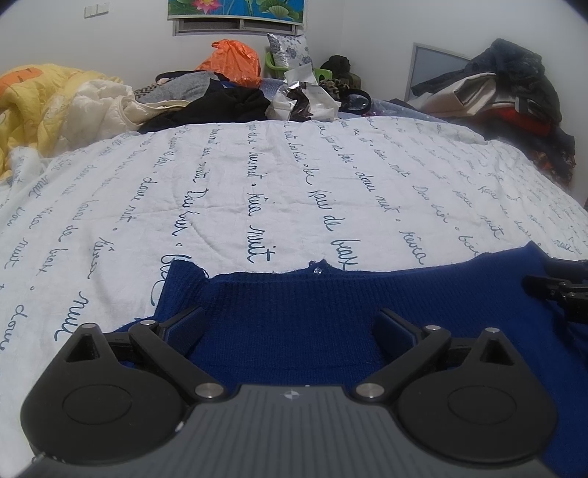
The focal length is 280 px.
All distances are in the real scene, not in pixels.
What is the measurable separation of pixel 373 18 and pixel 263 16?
3.418 ft

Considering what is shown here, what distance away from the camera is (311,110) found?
2.041 feet

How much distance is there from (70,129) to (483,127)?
1.792 meters

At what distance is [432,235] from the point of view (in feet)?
0.761

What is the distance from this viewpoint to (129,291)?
0.522 feet

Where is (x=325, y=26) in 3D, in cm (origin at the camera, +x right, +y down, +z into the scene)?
(33.7, -216.9, 202.0)

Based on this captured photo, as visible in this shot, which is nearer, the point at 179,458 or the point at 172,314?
the point at 179,458

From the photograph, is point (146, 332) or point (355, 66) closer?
point (146, 332)

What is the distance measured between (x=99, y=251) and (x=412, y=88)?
228.1cm

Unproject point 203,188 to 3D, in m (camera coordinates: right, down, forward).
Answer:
(-0.092, -0.061, 0.271)

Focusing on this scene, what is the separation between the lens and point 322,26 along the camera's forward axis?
6.574 feet

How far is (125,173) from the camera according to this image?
30.4 cm

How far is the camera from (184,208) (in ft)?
0.788

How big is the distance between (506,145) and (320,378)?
85.8 centimetres

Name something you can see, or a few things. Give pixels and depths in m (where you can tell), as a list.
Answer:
- orange bag (232, 61): 1.068 m
- dark blue knit garment (294, 294): 0.156 m
- white bedsheet (257, 165): 0.323 m
- yellow quilt (32, 103)

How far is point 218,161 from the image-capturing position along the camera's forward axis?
327mm

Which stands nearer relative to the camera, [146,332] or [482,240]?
[146,332]

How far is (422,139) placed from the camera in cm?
49.3
